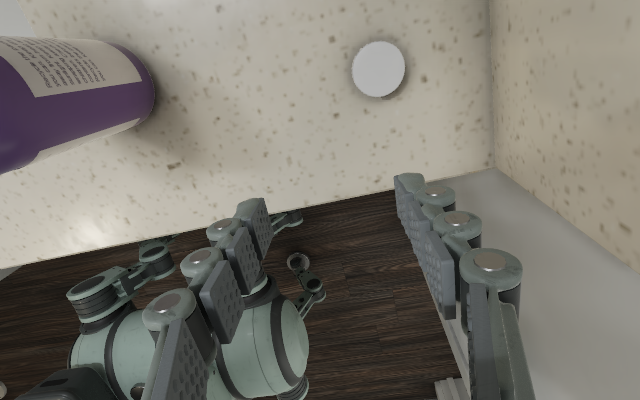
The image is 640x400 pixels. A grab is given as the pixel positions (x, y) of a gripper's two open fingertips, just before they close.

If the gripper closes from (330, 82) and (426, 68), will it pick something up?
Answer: Yes

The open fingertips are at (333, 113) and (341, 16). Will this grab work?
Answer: No

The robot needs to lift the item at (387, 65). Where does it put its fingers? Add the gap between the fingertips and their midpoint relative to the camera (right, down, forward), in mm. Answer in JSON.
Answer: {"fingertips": [[359, 106], [397, 28]], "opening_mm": 60, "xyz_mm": [43, -99, 247]}

